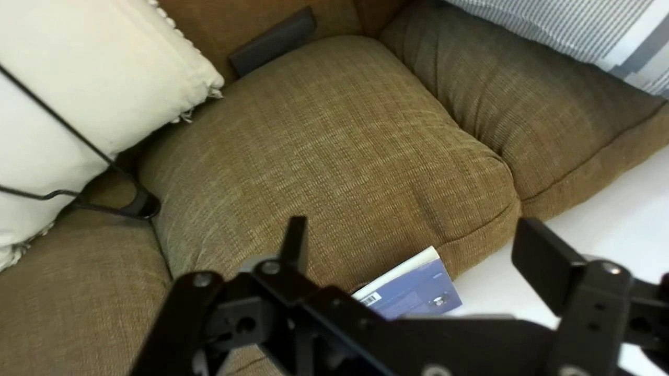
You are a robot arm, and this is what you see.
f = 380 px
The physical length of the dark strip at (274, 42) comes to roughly 19 cm.
